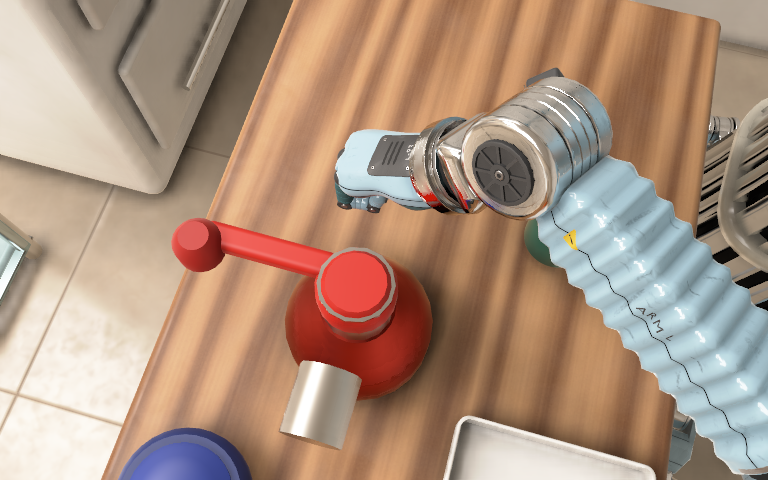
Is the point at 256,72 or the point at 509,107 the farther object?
the point at 256,72

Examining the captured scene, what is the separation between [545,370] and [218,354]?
0.283 meters

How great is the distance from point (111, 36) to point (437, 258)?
0.775m

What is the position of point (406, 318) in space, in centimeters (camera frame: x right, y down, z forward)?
(1.8, 6.2, 55.3)

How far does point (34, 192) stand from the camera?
151.1cm

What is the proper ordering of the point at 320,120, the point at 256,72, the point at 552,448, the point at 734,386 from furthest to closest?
1. the point at 256,72
2. the point at 320,120
3. the point at 552,448
4. the point at 734,386

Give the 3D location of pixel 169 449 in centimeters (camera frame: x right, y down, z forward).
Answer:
(-16.3, 15.9, 53.0)

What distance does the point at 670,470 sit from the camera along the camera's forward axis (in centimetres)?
108.6

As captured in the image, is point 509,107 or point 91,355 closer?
point 509,107

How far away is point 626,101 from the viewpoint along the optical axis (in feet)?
2.306

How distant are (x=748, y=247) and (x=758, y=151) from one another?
11.4 cm

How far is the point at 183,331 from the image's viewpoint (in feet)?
2.004

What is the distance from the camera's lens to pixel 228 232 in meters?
0.507

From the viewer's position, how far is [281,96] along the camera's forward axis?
699mm

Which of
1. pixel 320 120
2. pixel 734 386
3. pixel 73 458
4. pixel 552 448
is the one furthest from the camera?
pixel 73 458

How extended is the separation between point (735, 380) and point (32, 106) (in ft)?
3.992

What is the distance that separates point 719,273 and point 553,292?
9.56 inches

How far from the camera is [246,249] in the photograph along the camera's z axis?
50.3 centimetres

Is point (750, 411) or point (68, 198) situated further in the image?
point (68, 198)

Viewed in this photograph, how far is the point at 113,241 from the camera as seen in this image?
1472 millimetres

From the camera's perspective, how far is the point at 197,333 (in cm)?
61.0

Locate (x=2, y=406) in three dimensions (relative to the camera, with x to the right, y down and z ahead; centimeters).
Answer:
(-73.4, 32.0, 134.6)

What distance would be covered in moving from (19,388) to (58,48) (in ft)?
2.296
